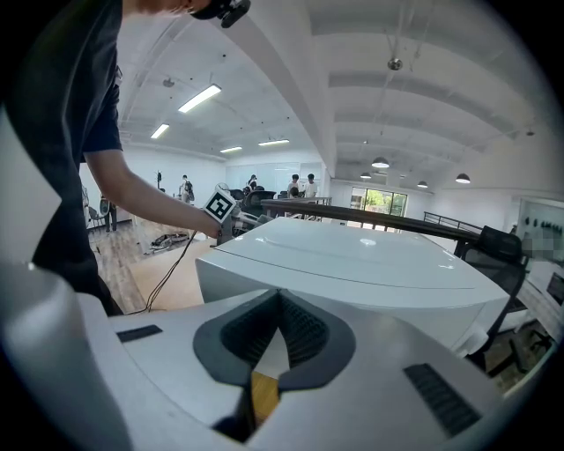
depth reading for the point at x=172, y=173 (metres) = 4.54
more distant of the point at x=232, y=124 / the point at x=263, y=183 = point at x=263, y=183
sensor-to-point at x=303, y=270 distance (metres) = 0.14
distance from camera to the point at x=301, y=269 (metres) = 0.14
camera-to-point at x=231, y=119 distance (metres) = 3.93
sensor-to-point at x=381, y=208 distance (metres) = 5.61
